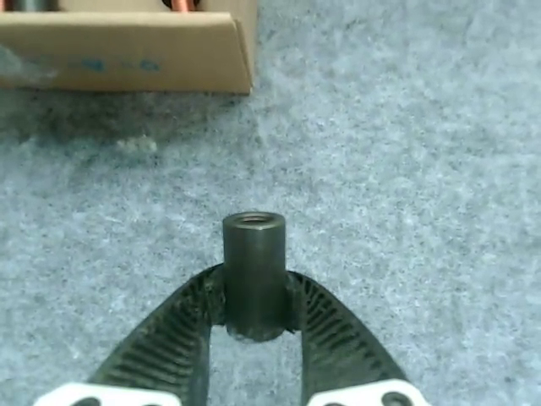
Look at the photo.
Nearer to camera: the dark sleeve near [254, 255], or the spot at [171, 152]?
dark sleeve near [254, 255]
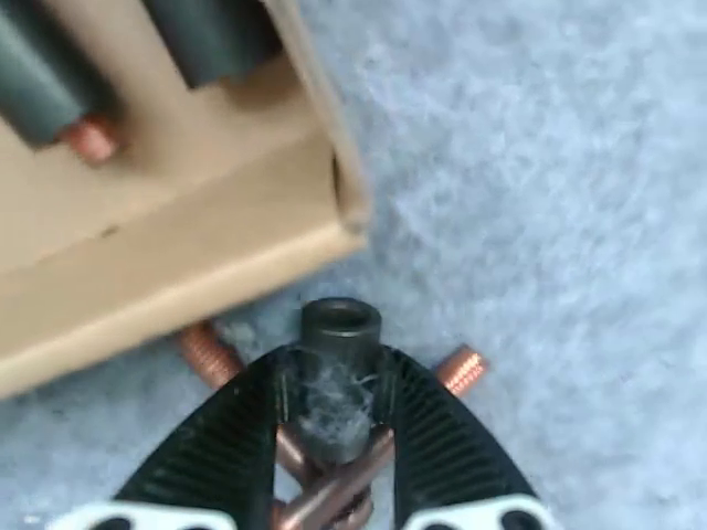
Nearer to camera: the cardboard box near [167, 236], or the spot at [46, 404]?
cardboard box near [167, 236]
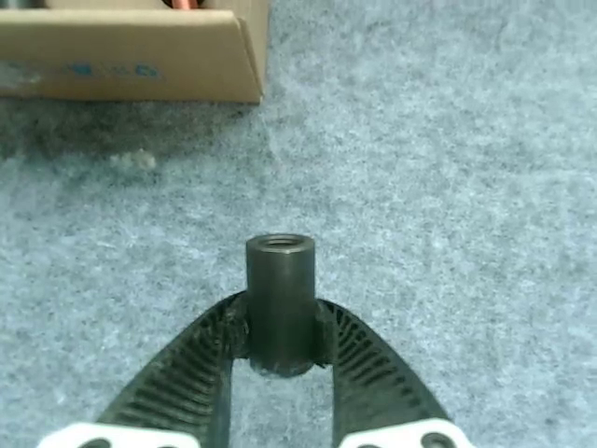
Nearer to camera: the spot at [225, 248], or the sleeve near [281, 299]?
sleeve near [281, 299]
